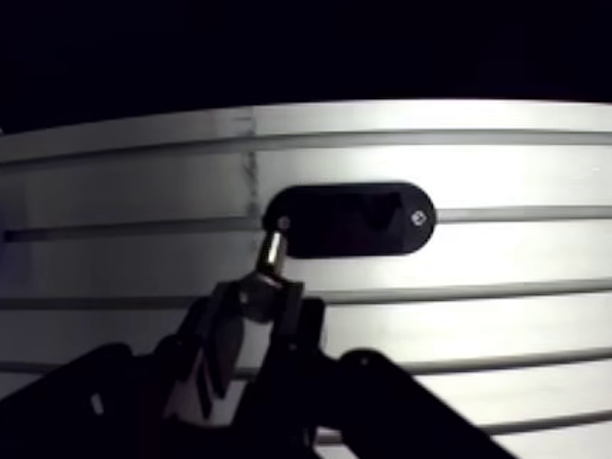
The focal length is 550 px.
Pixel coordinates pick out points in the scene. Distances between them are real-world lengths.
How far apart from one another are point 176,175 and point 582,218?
269 millimetres

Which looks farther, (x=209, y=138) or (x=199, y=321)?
(x=209, y=138)

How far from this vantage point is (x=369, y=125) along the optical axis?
0.332 metres

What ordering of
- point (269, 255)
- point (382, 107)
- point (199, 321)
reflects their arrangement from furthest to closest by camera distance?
point (382, 107) > point (269, 255) > point (199, 321)

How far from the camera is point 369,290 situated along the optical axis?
0.344 m

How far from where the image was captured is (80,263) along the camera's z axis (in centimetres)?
35.6

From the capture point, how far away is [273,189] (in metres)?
0.341

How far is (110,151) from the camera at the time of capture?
352 mm

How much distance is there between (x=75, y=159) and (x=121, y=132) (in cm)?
4.2

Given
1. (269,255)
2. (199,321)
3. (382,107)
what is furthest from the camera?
(382,107)

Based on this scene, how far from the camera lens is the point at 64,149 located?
0.350 meters

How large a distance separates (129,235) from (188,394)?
0.248 metres

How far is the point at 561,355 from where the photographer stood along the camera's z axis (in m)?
0.340

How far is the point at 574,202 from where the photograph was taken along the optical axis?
12.77 inches

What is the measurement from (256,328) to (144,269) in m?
0.085

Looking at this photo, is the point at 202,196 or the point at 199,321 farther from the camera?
the point at 202,196

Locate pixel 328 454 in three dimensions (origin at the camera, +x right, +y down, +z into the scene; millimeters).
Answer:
(13, 152, 349)

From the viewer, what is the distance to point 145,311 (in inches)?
13.98

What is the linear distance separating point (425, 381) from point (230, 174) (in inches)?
7.26

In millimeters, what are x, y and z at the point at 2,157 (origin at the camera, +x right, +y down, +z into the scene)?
(-225, -55, 355)

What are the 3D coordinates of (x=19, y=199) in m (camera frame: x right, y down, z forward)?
(-0.209, -0.023, 0.356)

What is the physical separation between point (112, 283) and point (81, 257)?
29 mm

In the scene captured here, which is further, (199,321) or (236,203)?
(236,203)
